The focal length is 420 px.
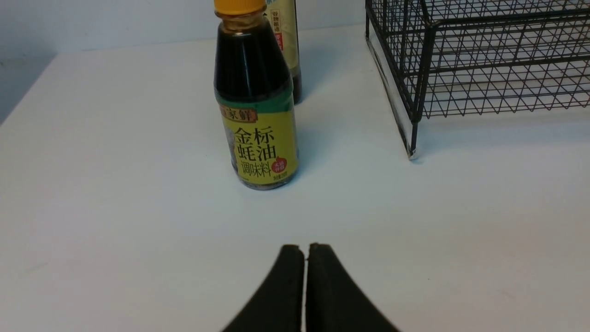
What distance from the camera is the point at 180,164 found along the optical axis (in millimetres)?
368

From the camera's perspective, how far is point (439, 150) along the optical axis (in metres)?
0.363

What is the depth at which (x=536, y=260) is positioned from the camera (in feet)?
0.902

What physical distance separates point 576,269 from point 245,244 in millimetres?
219

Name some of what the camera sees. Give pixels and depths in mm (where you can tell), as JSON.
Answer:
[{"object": "small bottle", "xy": [256, 106], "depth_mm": 283}, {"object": "tall dark bottle", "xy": [286, 45]}]

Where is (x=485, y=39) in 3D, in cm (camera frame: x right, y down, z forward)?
(22.6, -15.8, 50.2)

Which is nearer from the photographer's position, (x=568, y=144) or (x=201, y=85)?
(x=568, y=144)

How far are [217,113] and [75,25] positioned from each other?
10.32 inches

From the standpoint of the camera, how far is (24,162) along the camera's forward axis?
384 mm

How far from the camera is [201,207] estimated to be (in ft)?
1.079

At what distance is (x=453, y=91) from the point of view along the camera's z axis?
0.423 meters

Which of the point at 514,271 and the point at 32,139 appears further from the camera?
the point at 32,139

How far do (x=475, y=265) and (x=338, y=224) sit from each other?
96 millimetres

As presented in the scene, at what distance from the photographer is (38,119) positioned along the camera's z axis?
436 mm

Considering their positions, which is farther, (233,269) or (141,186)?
(141,186)

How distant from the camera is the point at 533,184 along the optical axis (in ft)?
1.070

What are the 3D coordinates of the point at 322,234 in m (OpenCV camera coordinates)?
(0.019, 0.046, 0.302)

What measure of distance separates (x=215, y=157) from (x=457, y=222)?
208 mm
